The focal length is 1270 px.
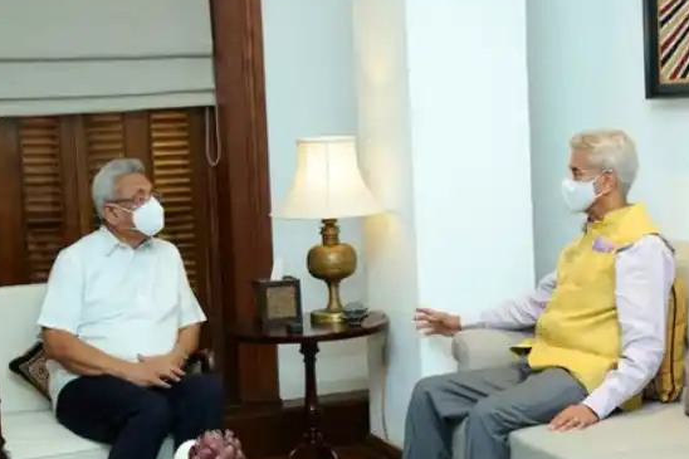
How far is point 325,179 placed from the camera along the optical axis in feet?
14.1

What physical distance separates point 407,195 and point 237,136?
3.07 feet

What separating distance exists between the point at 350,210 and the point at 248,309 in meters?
0.90

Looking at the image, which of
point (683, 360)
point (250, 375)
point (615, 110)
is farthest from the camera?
point (250, 375)

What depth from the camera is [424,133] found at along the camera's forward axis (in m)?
4.22

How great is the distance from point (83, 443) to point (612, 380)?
1.54m

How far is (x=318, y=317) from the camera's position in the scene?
441 centimetres

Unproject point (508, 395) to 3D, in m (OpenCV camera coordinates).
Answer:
(0.45, 0.46, 3.50)

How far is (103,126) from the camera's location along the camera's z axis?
492 cm

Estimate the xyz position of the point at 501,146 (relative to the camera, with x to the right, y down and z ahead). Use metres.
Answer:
(0.54, -0.28, 4.33)

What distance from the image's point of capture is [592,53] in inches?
171

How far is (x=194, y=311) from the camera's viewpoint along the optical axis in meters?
4.19

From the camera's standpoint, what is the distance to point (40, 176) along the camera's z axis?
4845mm

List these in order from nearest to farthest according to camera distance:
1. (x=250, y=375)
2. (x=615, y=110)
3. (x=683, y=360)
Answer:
(x=683, y=360) < (x=615, y=110) < (x=250, y=375)

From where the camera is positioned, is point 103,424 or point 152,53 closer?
point 103,424

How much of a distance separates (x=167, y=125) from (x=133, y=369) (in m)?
1.36

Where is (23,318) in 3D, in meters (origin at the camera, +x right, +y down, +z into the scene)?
(-1.04, 0.29, 4.14)

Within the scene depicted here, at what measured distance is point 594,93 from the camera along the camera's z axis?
434cm

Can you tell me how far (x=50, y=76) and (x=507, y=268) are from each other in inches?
71.9

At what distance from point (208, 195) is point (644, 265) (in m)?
2.17

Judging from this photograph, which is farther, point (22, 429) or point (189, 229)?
point (189, 229)

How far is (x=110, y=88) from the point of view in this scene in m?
4.79
